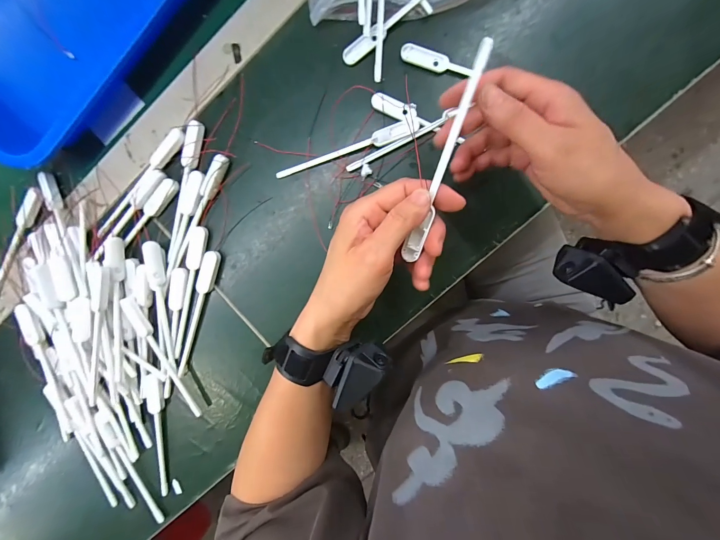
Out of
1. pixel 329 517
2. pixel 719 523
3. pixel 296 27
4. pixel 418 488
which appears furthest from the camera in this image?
pixel 296 27

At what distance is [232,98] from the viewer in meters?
0.312

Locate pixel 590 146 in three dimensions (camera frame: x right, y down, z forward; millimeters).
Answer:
(145, -77, 195)

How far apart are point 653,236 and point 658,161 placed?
3.381 ft

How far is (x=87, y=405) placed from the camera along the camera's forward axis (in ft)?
1.095

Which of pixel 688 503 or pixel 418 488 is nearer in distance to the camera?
pixel 688 503

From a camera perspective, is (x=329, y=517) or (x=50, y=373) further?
(x=50, y=373)

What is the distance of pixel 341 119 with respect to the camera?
0.303 m

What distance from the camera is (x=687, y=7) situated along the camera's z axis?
273 millimetres

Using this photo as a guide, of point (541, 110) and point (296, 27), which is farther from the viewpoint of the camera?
point (296, 27)

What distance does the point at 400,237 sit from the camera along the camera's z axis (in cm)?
20.9

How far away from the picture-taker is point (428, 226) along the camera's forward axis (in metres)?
0.230

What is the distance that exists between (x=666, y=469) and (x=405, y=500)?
0.150 metres

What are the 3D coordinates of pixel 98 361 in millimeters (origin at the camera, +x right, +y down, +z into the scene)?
(-266, 93, 316)

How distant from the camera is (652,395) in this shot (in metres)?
0.190

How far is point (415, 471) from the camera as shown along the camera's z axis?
0.754 feet

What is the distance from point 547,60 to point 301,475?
450 mm

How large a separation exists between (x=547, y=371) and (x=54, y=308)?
1.494ft

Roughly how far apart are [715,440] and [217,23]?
48.7 centimetres

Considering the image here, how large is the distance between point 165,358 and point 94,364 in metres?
0.064

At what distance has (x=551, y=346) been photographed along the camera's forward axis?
25.9cm

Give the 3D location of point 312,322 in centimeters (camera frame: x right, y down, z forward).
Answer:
(-3.6, 3.9, 23.2)

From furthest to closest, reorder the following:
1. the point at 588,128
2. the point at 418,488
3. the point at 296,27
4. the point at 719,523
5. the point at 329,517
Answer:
the point at 296,27
the point at 329,517
the point at 418,488
the point at 588,128
the point at 719,523
